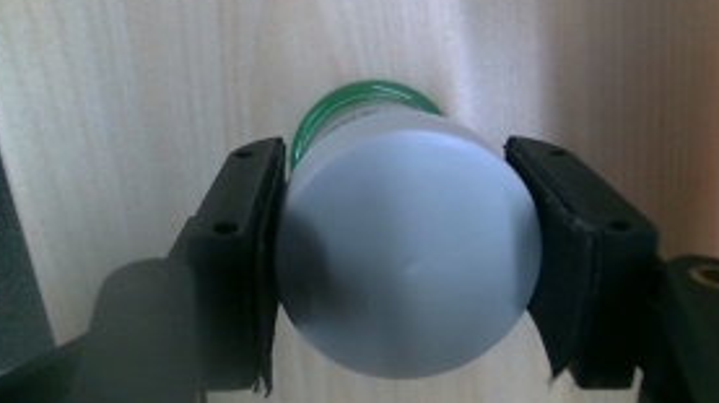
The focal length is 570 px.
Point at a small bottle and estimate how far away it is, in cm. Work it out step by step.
Location: (408, 232)
Opposite edges: (284, 213), (537, 253)
Size in the image = sqrt((537 - 284)^2 + (253 - 213)^2) = 256 px
Real size: about 3.7 cm
Depth = focal length * real size / size in the image = 570 * 3.7 / 256 = 8.2 cm
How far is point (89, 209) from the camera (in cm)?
13.7
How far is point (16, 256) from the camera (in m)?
0.209
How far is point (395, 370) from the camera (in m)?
0.084
